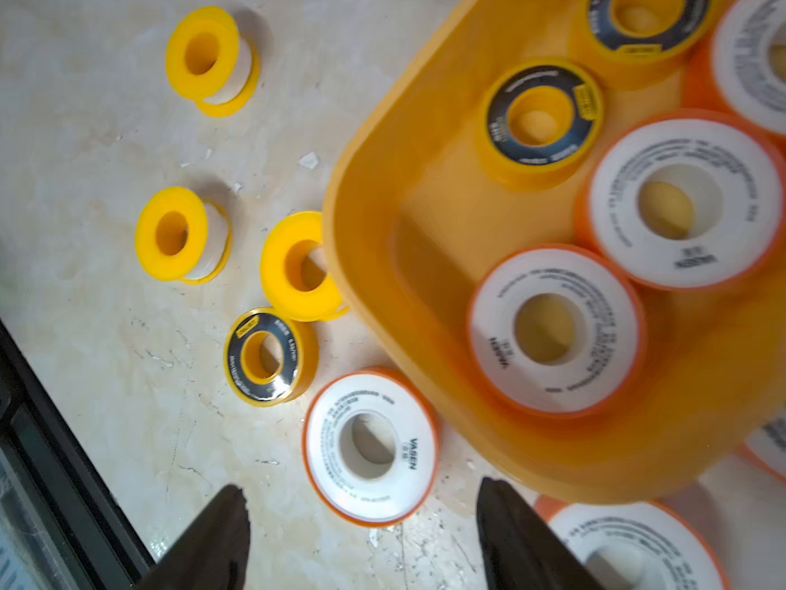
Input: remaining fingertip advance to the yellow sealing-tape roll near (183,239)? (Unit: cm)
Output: The approach depth from the fingertips to the yellow sealing-tape roll near (183,239) is about 18.2 centimeters.
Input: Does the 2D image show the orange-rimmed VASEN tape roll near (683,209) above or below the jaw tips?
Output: In the 2D image, the orange-rimmed VASEN tape roll near (683,209) is above the jaw tips.
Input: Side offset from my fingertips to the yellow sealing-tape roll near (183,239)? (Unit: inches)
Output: I need to move sideways to line up with the yellow sealing-tape roll near (183,239), and the move is 5.0 inches left.
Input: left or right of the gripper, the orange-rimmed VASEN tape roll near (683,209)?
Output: The lateral correction needed for the orange-rimmed VASEN tape roll near (683,209) is to the right.
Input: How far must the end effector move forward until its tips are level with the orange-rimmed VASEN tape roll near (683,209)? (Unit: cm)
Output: To be level with the orange-rimmed VASEN tape roll near (683,209), the gripper must still advance 10.4 centimeters.
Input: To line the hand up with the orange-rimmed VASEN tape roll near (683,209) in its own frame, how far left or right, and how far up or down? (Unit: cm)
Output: To center the orange-rimmed VASEN tape roll near (683,209) on the tool axis, the gripper moves 14.2 centimeters right and 4.3 centimeters up.
